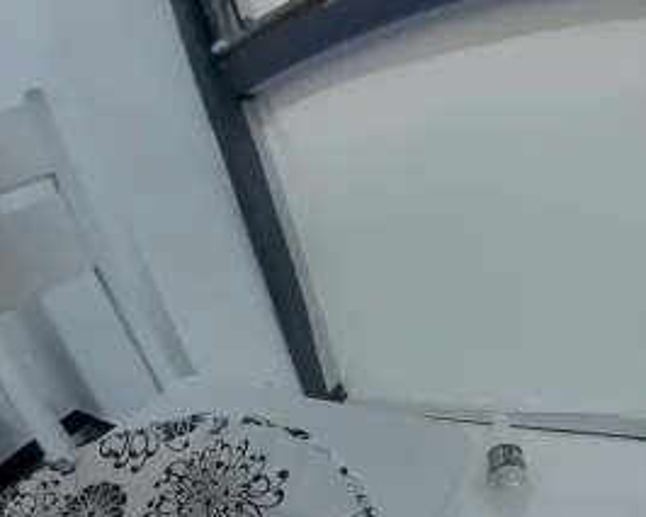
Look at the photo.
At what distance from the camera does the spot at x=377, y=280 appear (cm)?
74.8 cm

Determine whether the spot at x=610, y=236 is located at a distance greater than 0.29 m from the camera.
Yes

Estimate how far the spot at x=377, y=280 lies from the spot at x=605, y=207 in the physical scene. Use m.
0.427 m

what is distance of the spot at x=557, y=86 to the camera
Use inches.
19.1 in

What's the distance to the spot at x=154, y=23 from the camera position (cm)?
63.0 cm

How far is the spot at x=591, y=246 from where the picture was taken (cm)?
51.8 cm

